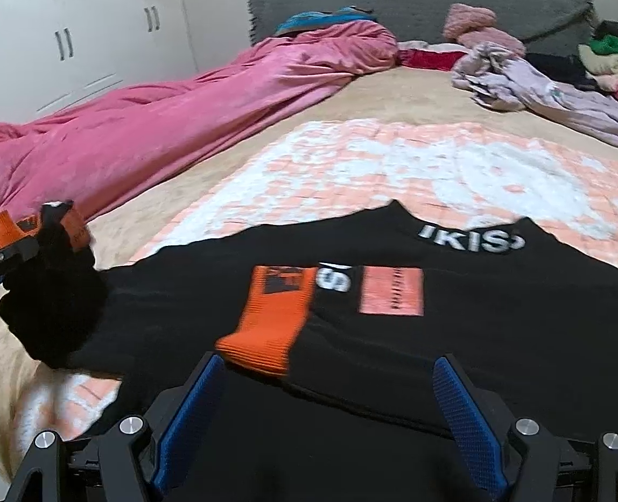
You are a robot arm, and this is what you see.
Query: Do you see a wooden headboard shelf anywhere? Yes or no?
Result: No
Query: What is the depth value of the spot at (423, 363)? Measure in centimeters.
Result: About 16.8 cm from the camera.
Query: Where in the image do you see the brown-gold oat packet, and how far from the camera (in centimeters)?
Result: There isn't a brown-gold oat packet in this view.
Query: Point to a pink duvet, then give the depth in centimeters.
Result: (144, 124), 56.7 cm
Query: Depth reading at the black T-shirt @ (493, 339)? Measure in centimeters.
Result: Roughly 18.1 cm from the viewpoint.
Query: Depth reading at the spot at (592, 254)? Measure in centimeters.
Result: Depth: 23.4 cm.
